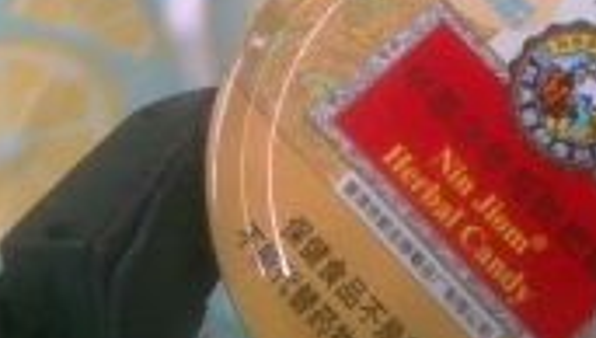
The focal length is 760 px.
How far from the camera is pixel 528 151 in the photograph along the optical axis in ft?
0.240

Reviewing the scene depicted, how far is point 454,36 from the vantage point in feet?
0.246

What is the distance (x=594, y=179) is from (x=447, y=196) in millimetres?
15

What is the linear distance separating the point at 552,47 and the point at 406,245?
0.082ft

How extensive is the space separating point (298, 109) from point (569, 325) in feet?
0.110

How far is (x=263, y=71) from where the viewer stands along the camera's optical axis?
7.6 cm

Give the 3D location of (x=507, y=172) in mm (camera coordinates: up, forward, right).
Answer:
(0, 73, 21)

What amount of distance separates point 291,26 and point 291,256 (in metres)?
0.023

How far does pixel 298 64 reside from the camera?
0.076 m

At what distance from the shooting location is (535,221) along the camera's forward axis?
72 mm

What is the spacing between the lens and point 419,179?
2.91 inches

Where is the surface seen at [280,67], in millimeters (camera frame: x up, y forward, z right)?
(10, 76, -2)

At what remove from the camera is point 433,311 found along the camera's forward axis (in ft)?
0.238

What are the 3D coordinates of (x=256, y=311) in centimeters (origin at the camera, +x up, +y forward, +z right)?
(-1.3, 7.5, -0.4)

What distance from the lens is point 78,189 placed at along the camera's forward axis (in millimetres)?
75

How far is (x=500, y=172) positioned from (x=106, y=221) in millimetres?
36

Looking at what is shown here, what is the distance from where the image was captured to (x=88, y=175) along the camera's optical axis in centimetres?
7.7
